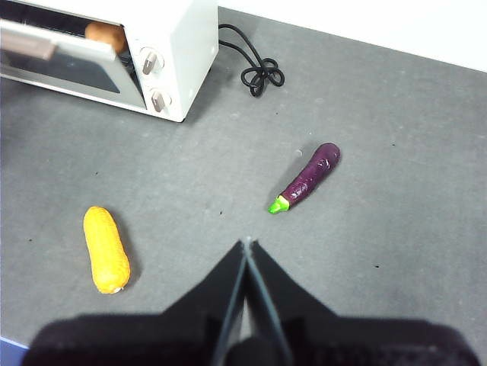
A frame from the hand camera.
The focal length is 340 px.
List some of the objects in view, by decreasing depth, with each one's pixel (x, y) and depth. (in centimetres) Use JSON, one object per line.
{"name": "black power cord", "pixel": [266, 69], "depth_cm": 68.4}
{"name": "purple eggplant", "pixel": [326, 156], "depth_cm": 56.1}
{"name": "white toaster oven", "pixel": [170, 48], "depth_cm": 47.0}
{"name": "yellow corn", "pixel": [110, 268], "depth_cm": 44.2}

